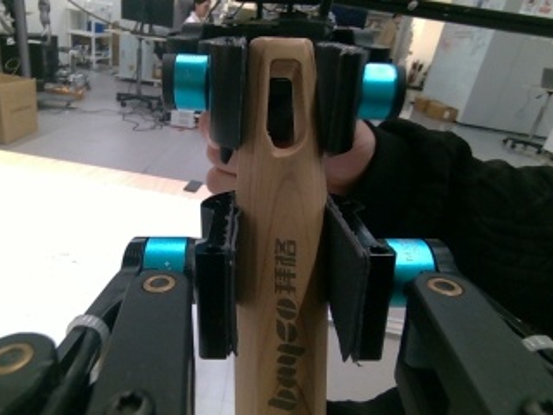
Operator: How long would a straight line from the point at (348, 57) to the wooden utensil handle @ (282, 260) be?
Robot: 0.051 m
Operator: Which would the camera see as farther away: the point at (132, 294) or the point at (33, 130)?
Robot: the point at (33, 130)
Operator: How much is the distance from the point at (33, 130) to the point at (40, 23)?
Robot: 1.541 m
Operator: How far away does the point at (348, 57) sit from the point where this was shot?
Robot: 0.092 m
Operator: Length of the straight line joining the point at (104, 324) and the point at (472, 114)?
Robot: 4.949 m
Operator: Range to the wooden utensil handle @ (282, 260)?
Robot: 0.083 m
